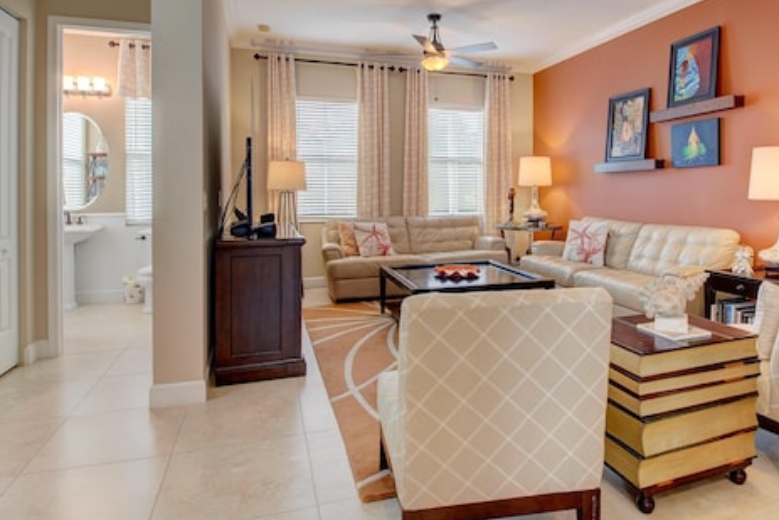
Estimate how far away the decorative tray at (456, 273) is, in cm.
442.2
